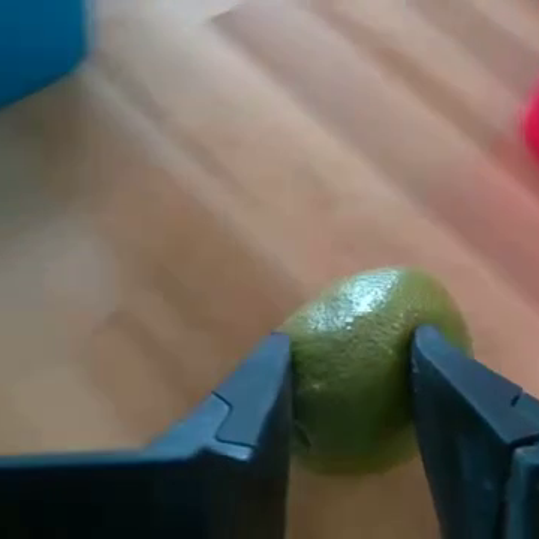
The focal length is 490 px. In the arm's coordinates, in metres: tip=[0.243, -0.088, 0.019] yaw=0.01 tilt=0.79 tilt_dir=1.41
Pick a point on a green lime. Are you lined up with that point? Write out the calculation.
Green lime: pixel (355, 367)
Going straight down, the gripper lands at: (363, 352)
Error right in the image ≈ -0.004 m
Error up in the image ≈ -0.005 m
Image right, in the arm's axes = (cos(yaw), sin(yaw)) = (cos(0.01), sin(0.01)) = (1.000, 0.010)
Image up, in the arm's axes = (-sin(yaw), cos(yaw)) = (-0.010, 1.000)
Move = error right × image right + error up × image up = -0.004 × (1.000, 0.010) + (-0.005) × (-0.010, 1.000) = (-0.004, -0.005) m
Goal = tip + move = (0.243, -0.088) + (-0.004, -0.005) = (0.239, -0.093) m
Distance to move = √((-0.004)² + (-0.005)²) = 0.006 m
Lined up (within 0.02 m)? 0.006 < 0.02, so yes
